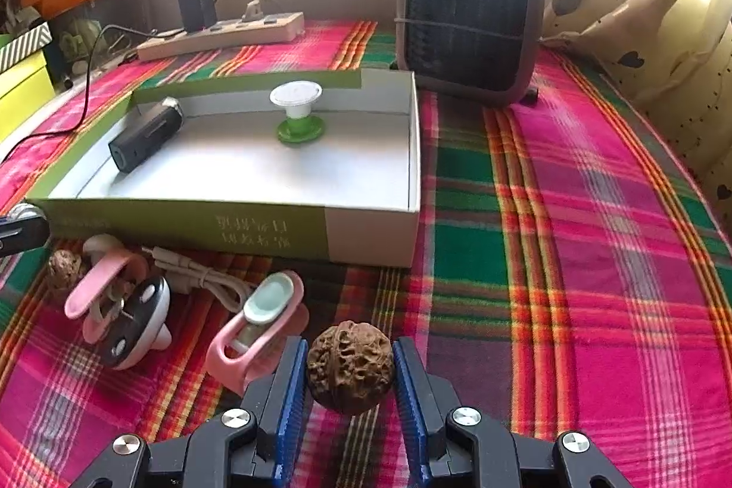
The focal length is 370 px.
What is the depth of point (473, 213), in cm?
19.0
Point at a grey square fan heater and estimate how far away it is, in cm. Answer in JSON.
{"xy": [468, 23], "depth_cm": 22.6}
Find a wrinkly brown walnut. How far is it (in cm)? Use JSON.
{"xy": [350, 367], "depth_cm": 10.2}
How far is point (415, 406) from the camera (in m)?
0.083
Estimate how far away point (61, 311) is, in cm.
15.7
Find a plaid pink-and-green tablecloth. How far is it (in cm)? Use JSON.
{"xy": [617, 273], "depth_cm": 15.8}
